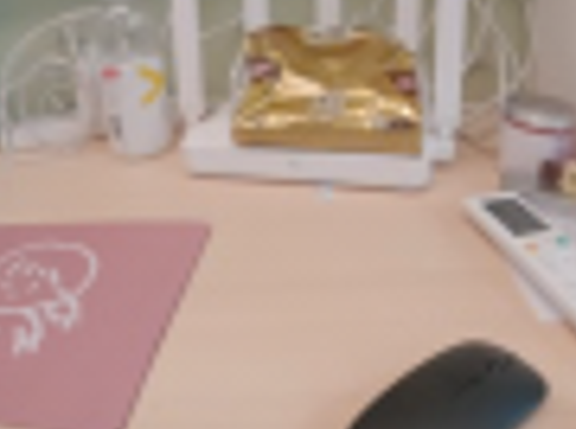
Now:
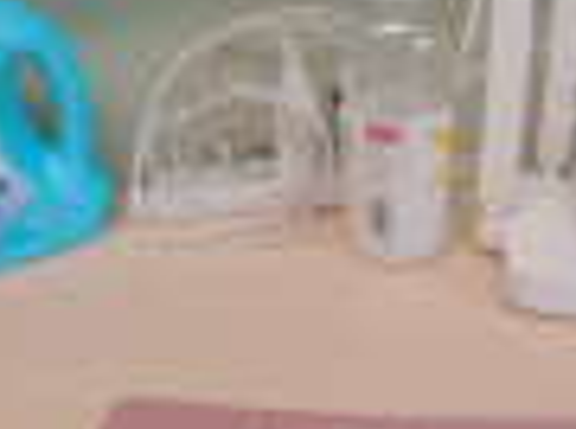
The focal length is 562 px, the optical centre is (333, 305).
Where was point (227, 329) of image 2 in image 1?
[25, 196]
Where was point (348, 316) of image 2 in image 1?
[92, 185]
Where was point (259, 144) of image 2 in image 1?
[82, 98]
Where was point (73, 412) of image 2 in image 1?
out of view
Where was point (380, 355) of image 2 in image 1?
[98, 200]
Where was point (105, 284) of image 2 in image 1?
out of view
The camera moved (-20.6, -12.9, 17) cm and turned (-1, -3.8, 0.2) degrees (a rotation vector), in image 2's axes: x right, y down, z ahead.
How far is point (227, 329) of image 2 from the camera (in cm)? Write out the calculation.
Same point in image 1: (25, 196)
Lens distortion: too large to triangulate
Depth ≈ 32.9 cm
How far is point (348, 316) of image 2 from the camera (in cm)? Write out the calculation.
Same point in image 1: (92, 185)
Lens distortion: too large to triangulate
Depth ≈ 33.3 cm
